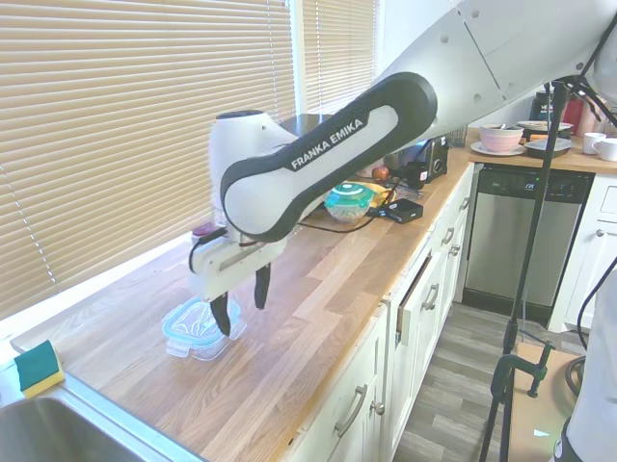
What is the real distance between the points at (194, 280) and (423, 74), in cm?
38.7
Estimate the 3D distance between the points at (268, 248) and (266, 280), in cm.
6.9
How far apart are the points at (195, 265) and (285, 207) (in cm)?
18.9
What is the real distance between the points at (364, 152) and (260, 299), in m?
0.401
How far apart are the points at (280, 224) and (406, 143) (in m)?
0.154
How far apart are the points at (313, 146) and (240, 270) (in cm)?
27.9
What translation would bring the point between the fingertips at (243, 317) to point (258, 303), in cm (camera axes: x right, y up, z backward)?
2.3, 1.8, -2.7
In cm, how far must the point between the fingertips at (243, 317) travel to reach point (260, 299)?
4.4
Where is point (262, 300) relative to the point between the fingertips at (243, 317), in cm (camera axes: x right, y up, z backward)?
3.1, 2.5, -1.9
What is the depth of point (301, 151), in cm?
38.2
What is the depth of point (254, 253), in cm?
60.9
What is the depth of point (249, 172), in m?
0.405
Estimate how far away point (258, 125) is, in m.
0.493
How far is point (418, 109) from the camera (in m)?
0.345
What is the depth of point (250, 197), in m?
0.406
